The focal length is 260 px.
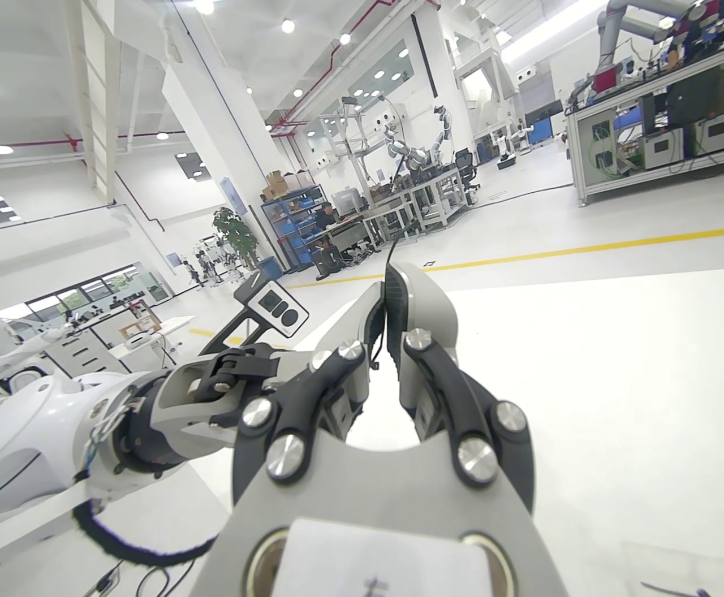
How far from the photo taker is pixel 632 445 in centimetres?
25.1

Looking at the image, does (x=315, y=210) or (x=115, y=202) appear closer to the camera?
(x=315, y=210)

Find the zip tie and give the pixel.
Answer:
(391, 251)

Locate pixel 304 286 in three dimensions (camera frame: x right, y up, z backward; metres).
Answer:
(-1.277, -0.114, -4.038)

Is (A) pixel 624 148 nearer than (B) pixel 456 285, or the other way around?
(B) pixel 456 285

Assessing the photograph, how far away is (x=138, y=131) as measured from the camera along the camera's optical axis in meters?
5.393

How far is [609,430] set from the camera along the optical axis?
27.0 centimetres

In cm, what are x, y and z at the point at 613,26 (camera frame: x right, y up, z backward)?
(205.6, 226.7, -224.1)

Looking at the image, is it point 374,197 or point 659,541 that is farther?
point 374,197

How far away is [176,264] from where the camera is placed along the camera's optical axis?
234.34 inches

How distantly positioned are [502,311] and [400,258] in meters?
2.972

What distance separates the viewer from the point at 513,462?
0.197 feet

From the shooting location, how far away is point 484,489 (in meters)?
0.054

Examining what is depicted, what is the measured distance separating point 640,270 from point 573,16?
19.322ft

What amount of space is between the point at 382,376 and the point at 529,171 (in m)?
5.566

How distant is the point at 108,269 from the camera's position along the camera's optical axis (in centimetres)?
546.3

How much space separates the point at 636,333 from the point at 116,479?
0.569m

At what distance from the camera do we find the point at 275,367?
0.147 metres
